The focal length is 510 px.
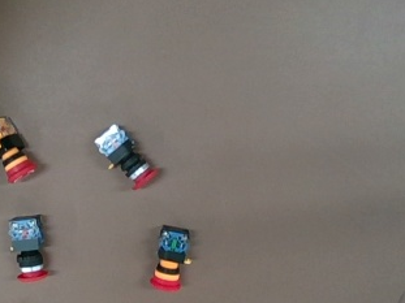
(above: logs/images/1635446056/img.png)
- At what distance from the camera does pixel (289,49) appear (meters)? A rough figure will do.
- 0.62 metres, roughly.
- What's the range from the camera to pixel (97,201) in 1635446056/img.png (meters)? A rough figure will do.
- 0.61 metres, roughly.
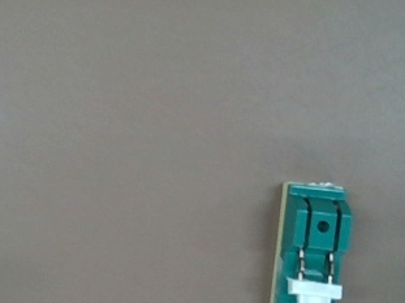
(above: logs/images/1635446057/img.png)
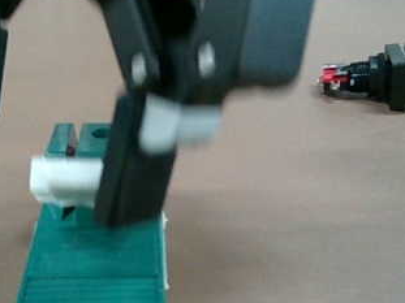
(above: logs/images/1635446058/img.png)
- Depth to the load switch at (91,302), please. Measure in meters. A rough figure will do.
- Roughly 0.14 metres from the viewpoint.
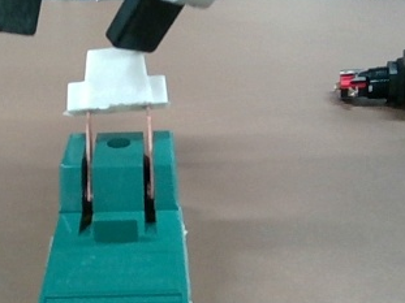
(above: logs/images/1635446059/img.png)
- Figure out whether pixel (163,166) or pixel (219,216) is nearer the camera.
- Going with pixel (163,166).
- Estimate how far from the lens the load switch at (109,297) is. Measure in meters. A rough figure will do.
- I'd say 0.14 metres.
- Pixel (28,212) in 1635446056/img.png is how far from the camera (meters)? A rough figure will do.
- Depth: 0.61 metres.
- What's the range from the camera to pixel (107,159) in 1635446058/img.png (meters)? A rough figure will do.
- The depth is 0.14 metres.
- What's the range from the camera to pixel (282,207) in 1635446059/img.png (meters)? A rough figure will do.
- Estimated at 0.24 metres.
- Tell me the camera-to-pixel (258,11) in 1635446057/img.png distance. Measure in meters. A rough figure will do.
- About 0.43 metres from the camera.
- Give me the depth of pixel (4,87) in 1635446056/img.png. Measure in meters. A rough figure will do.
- The camera is 0.59 metres from pixel (4,87) in 1635446056/img.png.
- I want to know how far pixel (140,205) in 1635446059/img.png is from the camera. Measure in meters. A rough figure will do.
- Depth: 0.17 metres.
